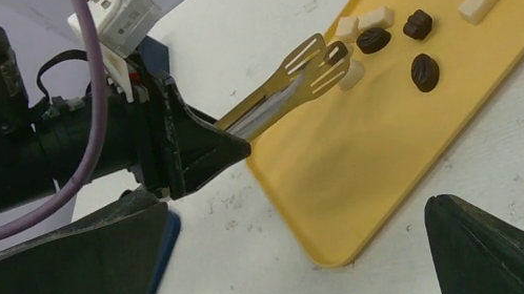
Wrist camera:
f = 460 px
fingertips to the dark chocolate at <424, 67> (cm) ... 30.2
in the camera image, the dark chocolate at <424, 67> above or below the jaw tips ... above
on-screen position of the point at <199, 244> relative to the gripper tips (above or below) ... below
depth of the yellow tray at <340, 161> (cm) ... 46.3
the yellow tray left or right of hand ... right
